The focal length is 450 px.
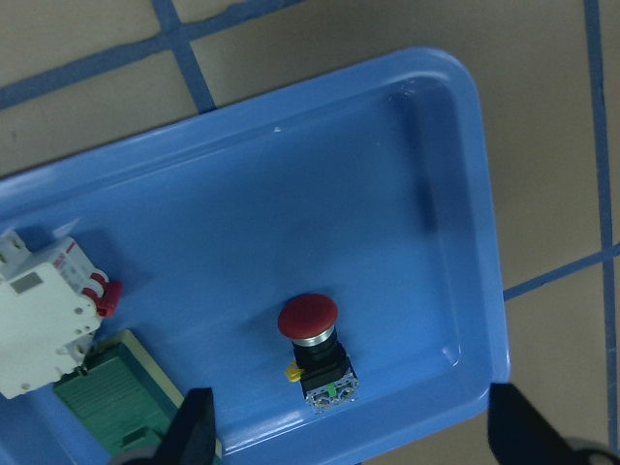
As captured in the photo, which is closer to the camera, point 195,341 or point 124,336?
point 124,336

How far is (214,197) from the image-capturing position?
0.848ft

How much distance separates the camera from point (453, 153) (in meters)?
0.254

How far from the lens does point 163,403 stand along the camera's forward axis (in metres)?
0.274

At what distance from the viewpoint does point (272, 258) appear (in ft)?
0.922

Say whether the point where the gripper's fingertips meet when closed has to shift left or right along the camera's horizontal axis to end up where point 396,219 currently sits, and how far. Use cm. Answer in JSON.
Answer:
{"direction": "right", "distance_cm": 4.2}

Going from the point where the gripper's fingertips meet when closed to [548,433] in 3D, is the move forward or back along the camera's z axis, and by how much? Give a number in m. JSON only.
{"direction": "back", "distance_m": 0.048}

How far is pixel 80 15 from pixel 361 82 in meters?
0.137

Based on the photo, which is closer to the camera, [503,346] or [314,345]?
[314,345]

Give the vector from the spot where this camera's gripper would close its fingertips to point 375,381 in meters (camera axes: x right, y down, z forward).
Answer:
(0.035, 0.053, 0.178)

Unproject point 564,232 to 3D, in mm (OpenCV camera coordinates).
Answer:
(181, -1, 323)

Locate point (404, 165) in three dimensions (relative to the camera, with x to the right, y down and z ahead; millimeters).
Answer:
(56, -42, 275)

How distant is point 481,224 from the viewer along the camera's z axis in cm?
26.8

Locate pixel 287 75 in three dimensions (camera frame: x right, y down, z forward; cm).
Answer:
(-1.4, -8.6, 24.2)

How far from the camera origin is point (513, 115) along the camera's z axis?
11.01 inches

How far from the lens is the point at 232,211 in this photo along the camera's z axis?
0.866 feet

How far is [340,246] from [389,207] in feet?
0.130

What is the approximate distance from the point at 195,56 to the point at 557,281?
11.71 inches

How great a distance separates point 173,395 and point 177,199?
0.131 metres

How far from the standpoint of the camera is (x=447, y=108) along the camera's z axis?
243mm

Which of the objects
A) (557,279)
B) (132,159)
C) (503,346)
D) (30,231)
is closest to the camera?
(132,159)

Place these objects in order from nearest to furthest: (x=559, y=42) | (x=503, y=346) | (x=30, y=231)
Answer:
(x=30, y=231) < (x=559, y=42) < (x=503, y=346)

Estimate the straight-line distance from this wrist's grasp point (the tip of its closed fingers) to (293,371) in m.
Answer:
0.135

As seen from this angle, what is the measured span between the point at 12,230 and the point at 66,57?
0.306 ft

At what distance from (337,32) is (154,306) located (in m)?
0.191

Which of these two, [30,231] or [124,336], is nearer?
[30,231]

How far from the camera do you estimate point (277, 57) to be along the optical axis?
0.237 metres
